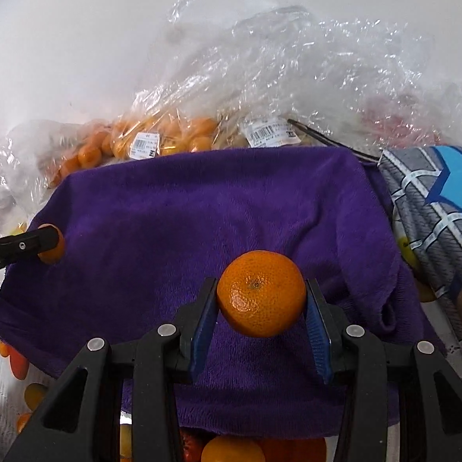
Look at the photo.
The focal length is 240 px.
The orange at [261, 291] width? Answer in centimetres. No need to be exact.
4 cm
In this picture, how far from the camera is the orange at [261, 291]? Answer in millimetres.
98 mm
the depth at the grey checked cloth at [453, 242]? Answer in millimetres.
113 mm
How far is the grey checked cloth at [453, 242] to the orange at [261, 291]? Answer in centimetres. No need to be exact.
12 cm
